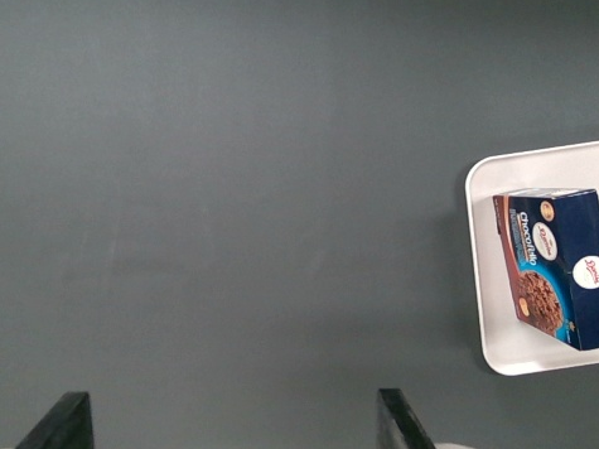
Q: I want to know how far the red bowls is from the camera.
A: I can't spot any red bowls.
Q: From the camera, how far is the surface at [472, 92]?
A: Around 584 millimetres.
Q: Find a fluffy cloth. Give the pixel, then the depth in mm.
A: I don't see any fluffy cloth in this image.
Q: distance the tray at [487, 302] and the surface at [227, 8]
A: About 462 millimetres.
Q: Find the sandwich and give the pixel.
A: I don't see a sandwich.
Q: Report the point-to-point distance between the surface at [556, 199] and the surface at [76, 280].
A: About 525 millimetres apart.
